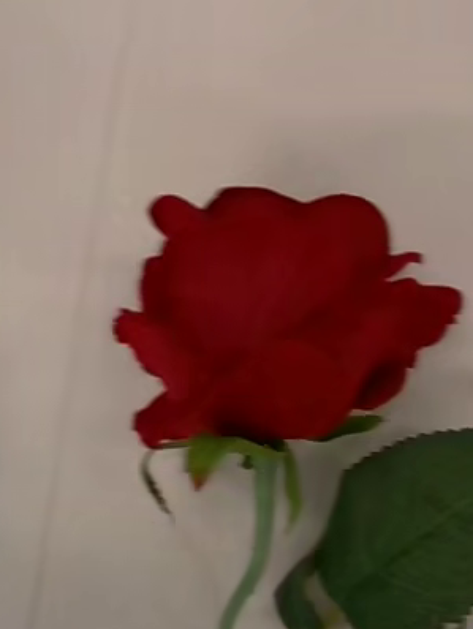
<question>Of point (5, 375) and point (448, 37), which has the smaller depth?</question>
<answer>point (448, 37)</answer>
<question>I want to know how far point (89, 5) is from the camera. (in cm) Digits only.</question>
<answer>22.4</answer>
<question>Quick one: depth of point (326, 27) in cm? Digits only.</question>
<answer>20.1</answer>
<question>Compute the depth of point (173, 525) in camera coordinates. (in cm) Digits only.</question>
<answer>21.1</answer>
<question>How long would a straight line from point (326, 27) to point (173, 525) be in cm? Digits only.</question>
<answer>17.0</answer>
